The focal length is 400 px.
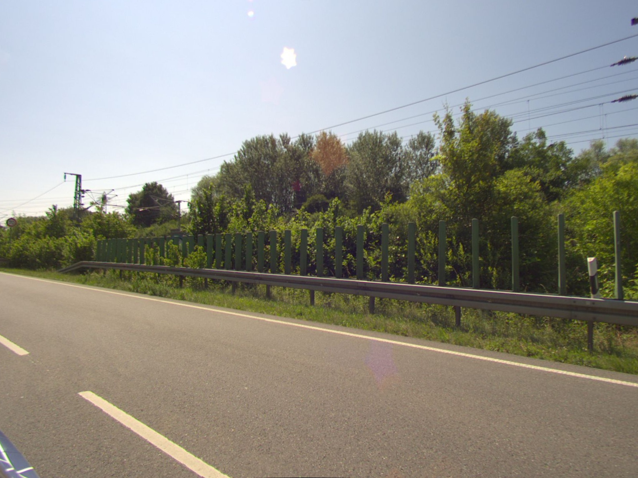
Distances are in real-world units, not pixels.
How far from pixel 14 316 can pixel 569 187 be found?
12.7 m

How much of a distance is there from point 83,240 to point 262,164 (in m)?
36.8

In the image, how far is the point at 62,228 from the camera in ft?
98.2

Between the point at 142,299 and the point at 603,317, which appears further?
the point at 142,299

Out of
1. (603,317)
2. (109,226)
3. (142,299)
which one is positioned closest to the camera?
(603,317)

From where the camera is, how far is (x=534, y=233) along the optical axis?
10.1 meters

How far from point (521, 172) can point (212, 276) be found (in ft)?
32.3

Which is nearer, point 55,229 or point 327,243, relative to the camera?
point 327,243

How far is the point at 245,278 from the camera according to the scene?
469 inches

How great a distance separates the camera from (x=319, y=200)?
49.0 m

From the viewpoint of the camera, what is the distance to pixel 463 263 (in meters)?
10.1

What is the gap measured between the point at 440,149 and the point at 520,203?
7.56 feet

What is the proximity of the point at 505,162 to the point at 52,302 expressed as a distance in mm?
40845

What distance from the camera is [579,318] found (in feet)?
18.5

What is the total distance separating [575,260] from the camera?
31.2 ft

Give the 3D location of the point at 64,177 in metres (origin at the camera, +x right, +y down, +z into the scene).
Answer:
(-28.38, -6.64, 43.59)

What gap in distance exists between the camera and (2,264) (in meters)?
28.3

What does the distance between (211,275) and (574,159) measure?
3782cm

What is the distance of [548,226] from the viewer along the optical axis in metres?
10.6

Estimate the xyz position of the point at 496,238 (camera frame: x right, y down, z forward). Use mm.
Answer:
(4346, -15, 9862)

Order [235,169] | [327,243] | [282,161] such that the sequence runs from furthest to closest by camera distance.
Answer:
[235,169]
[282,161]
[327,243]

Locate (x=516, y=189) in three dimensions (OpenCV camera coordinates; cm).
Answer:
(525, -128, 1075)

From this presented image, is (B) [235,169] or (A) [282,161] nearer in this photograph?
(A) [282,161]
